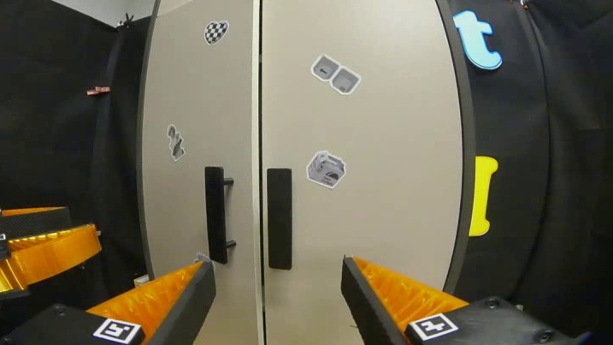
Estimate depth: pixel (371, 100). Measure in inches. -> 12.2
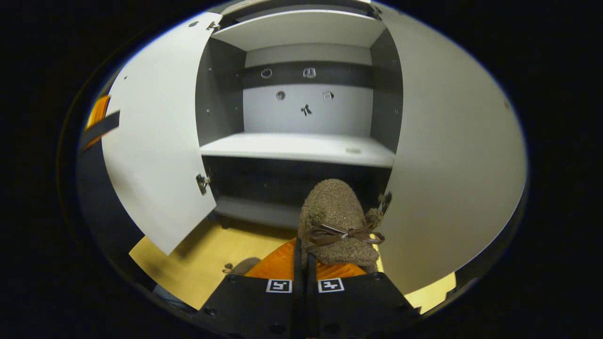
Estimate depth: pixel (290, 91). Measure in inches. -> 18.9
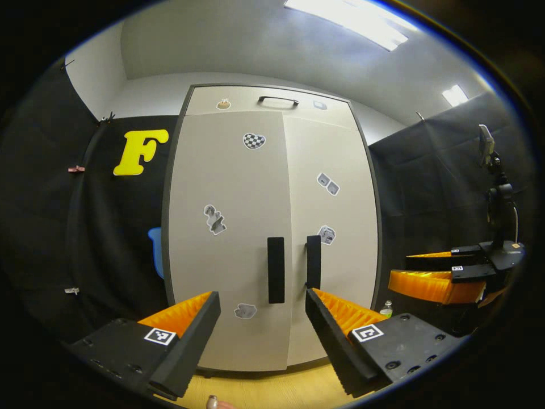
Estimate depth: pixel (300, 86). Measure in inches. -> 64.3
